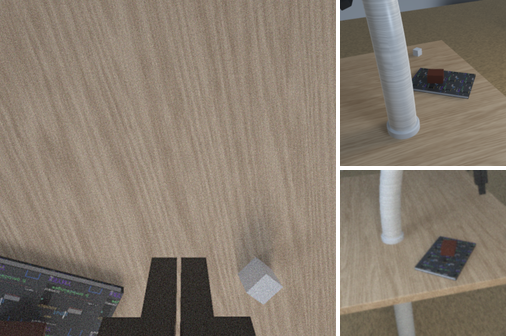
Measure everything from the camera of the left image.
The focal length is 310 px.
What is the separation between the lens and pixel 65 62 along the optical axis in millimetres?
243

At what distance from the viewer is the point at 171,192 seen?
29.2 centimetres

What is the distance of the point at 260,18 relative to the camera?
0.806 ft

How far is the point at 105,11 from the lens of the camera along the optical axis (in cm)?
23.3

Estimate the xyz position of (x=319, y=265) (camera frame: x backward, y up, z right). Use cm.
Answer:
(-34.6, -11.4, 17.6)

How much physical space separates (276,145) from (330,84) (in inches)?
2.87

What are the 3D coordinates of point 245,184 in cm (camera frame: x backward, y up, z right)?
(-29.8, -1.6, 7.7)

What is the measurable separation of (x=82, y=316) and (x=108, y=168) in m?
0.159

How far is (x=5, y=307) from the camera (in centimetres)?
30.3

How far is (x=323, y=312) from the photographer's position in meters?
0.375

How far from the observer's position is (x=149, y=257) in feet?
1.031

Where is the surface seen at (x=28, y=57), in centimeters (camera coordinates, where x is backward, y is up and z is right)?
(-23.9, 8.3, -10.4)

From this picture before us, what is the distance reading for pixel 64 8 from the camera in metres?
0.230

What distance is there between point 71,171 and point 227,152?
0.140 meters

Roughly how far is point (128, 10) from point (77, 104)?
83 mm

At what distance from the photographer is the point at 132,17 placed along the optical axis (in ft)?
0.776
